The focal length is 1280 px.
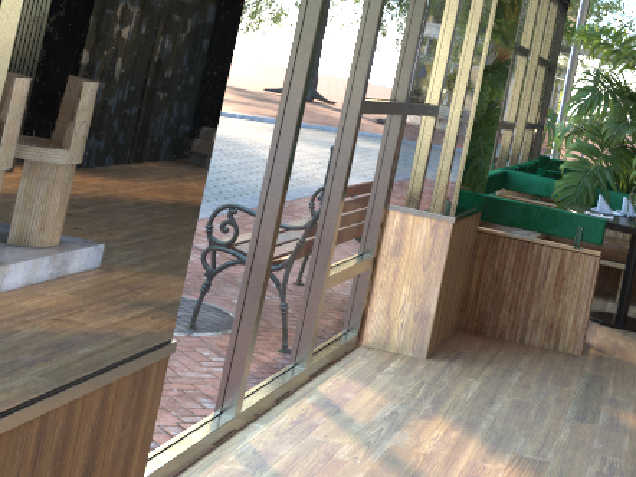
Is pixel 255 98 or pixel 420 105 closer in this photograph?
pixel 255 98

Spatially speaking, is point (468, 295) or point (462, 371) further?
point (468, 295)

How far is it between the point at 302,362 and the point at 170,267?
10.4 ft

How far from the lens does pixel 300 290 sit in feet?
19.8

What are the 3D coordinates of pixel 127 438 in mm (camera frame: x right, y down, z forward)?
(-415, 440, 3153)

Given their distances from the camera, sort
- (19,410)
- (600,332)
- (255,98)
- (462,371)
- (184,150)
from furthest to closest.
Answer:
1. (600,332)
2. (462,371)
3. (255,98)
4. (184,150)
5. (19,410)

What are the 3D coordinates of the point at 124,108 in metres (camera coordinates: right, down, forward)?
(-0.38, -0.26, 2.67)

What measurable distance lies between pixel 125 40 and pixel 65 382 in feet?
2.26

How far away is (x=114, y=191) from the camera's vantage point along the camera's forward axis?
2.73 m

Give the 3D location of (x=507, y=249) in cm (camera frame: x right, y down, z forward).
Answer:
(116, 8, 799)

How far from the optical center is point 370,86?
6.42 m

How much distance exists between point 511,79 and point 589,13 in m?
4.37

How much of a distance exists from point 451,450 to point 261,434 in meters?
0.80

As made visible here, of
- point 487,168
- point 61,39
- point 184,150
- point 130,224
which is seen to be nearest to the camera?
point 61,39

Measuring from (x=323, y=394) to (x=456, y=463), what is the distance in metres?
0.93

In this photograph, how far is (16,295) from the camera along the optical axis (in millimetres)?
2456

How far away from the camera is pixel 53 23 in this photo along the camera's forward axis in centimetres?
231

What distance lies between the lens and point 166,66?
281cm

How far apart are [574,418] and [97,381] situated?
3.95 meters

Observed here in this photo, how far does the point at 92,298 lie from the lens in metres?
2.77

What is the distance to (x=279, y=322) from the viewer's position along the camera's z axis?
5850mm

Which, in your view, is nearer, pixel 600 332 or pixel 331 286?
pixel 331 286

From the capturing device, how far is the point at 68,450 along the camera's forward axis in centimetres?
285
